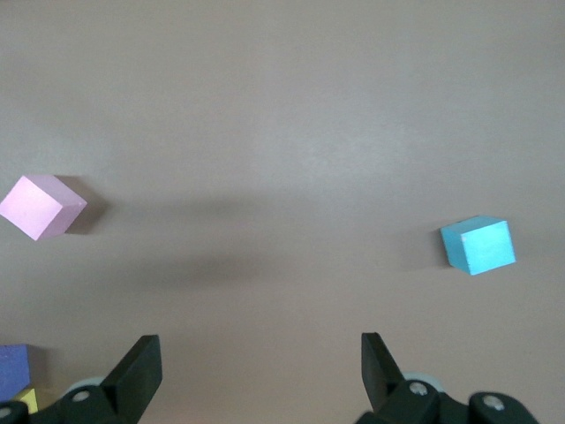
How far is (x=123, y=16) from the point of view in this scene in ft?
1.53

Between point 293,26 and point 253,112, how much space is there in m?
0.13

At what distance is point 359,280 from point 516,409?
0.42 m

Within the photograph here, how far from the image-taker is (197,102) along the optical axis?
1.567 ft

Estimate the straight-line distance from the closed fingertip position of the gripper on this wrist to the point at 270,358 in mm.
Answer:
388

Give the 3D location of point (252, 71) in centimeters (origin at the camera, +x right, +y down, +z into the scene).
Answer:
(-4.5, -19.8, 47.4)

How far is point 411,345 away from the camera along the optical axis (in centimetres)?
51.7

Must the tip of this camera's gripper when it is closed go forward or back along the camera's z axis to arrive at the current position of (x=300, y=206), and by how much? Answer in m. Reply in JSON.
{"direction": "forward", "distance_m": 0.330}

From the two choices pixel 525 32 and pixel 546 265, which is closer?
pixel 525 32

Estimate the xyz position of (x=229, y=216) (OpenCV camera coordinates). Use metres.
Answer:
(-0.080, 0.005, 0.494)

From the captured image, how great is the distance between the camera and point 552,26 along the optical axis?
0.47 metres

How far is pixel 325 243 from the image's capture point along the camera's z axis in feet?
1.64

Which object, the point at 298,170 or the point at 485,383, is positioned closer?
the point at 298,170

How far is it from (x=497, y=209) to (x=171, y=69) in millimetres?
509

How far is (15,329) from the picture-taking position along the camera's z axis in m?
0.51

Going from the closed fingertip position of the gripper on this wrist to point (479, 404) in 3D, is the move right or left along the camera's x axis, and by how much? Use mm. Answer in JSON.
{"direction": "right", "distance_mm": 66}

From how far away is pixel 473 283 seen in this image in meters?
0.51

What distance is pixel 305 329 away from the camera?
513 millimetres

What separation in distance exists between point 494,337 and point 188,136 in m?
0.55

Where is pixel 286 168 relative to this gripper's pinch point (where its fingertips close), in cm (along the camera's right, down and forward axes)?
(1.4, -12.4, 32.5)

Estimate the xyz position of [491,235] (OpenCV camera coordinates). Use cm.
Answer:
(26.9, 2.9, 44.2)

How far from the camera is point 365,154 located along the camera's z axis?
0.49 m

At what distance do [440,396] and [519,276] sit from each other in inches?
20.09

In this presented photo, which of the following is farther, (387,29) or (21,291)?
(21,291)

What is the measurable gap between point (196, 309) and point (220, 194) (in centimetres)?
17.5
